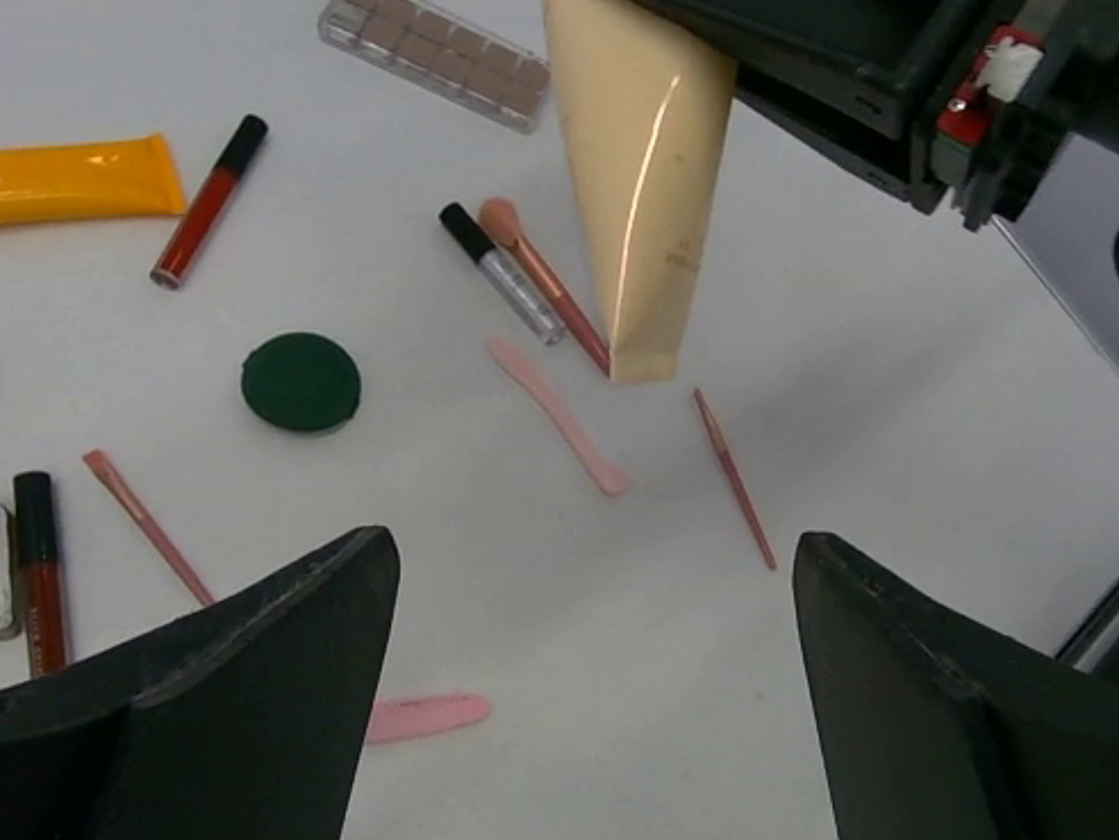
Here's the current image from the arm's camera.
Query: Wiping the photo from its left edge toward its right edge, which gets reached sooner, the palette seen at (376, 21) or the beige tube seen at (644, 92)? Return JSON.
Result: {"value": "the palette"}
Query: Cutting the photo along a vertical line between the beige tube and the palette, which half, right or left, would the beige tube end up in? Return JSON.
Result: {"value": "right"}
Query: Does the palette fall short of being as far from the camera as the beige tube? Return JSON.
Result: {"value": "no"}
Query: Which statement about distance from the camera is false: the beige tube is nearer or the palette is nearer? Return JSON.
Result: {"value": "the palette is nearer"}
